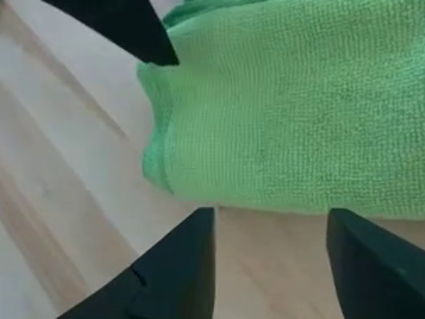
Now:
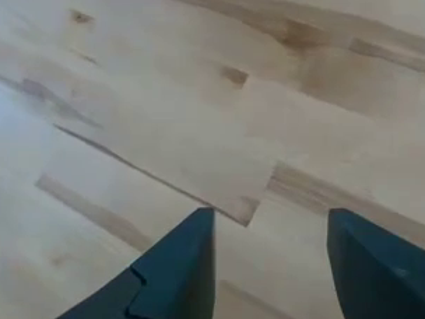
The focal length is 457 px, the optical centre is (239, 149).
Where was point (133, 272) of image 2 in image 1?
on the gripper
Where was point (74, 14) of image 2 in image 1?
out of view
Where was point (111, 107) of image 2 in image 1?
out of view
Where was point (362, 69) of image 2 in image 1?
out of view
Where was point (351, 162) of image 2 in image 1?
out of view
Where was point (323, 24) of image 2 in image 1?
out of view
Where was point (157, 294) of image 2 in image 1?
on the gripper
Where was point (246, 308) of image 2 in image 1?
out of view
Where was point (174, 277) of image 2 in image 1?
on the gripper
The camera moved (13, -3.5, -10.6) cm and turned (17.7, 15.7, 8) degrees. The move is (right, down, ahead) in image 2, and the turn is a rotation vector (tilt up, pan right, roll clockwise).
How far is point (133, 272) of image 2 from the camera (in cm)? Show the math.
In image 1: it moves with the camera, so can't triangulate
Depth by eye ≈ 7.2 cm
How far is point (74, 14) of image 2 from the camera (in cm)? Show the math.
In image 1: out of view, so can't triangulate
Depth by eye ≈ 35.9 cm
